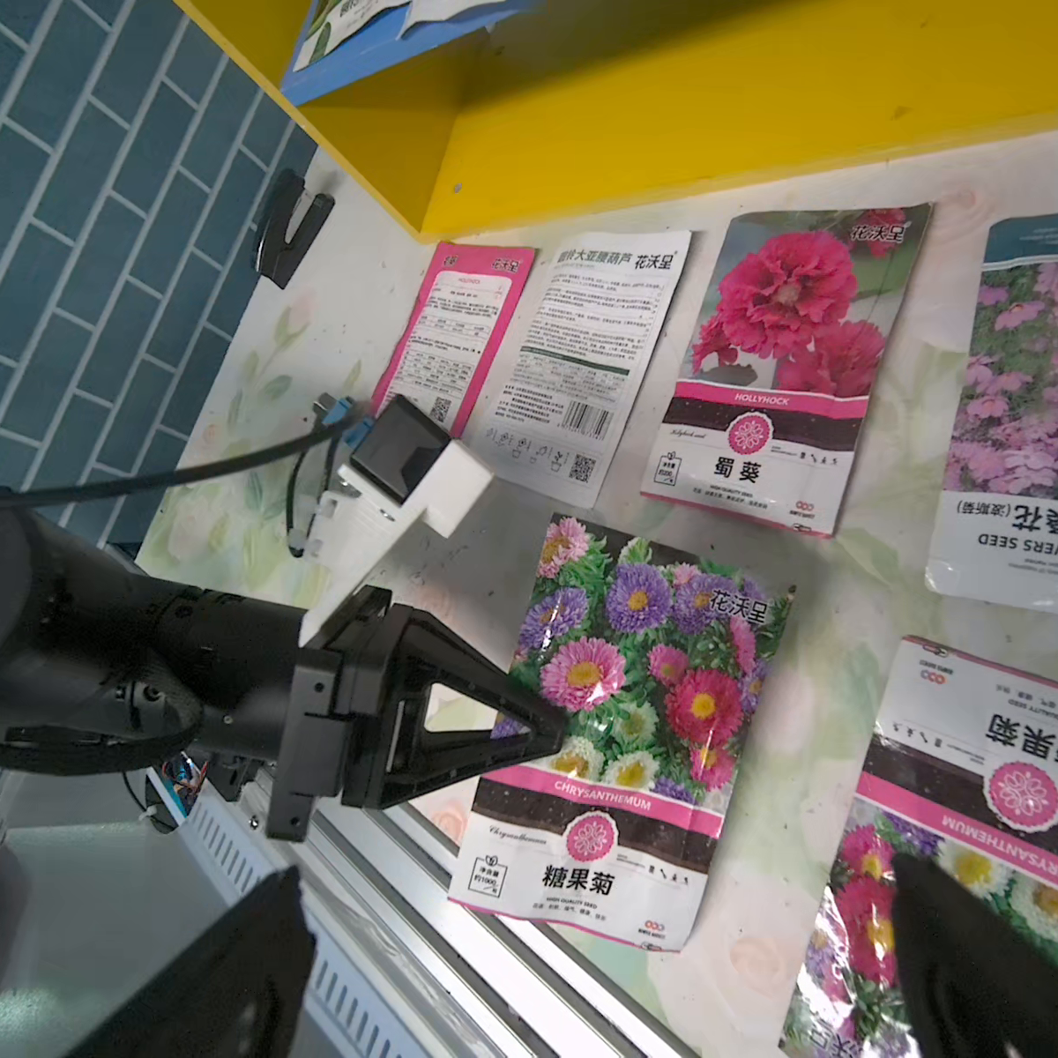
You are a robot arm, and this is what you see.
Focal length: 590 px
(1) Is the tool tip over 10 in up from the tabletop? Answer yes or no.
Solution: No.
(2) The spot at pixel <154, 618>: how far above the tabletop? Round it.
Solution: About 8 in.
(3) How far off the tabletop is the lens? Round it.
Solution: About 12 in.
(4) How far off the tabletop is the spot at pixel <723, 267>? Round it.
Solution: About 0 in.
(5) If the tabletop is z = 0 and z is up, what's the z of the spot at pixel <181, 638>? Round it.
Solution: About 8 in.
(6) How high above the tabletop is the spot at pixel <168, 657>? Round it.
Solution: About 8 in.
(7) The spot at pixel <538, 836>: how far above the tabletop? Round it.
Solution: About 3 in.
